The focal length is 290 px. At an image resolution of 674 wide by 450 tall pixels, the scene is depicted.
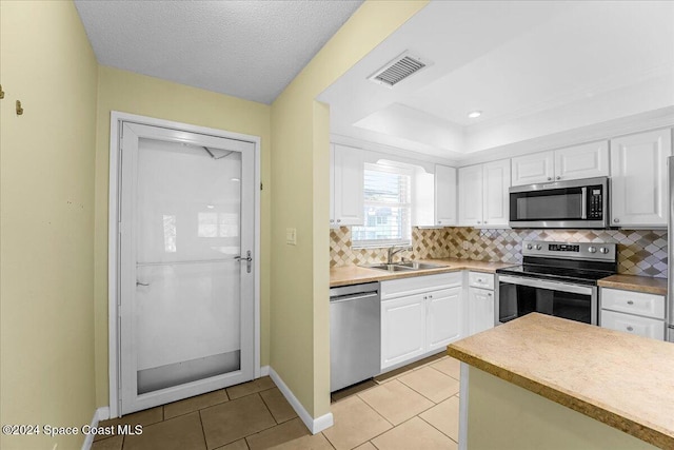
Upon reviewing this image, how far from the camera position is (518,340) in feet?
3.56

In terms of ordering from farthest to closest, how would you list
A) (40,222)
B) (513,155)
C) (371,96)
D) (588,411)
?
(513,155)
(371,96)
(40,222)
(588,411)

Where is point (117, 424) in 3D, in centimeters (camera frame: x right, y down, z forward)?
(-153, 139, 202)

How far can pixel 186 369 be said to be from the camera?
2396 millimetres

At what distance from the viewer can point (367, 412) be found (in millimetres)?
2139

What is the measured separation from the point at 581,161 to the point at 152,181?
12.3 feet

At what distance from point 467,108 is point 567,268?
1926mm

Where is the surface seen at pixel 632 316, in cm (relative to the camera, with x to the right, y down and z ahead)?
(222, 69, 218)

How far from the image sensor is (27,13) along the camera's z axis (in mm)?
1025

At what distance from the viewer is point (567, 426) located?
2.62 feet

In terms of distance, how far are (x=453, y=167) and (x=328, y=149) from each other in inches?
93.5

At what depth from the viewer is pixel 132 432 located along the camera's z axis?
194cm

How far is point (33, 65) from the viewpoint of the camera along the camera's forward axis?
107 centimetres

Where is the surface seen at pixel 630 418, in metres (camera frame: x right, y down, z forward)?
(0.65, 0.43, 0.65)

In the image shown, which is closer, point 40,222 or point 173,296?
point 40,222

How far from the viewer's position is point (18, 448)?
0.93 metres

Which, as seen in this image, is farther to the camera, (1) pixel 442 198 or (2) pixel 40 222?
(1) pixel 442 198

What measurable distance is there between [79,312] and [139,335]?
0.67 metres

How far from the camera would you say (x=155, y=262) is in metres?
2.27

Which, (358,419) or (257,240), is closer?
(358,419)

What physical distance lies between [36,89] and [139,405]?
215 cm

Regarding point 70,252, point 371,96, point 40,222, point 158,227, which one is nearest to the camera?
point 40,222

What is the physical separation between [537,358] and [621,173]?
8.26ft
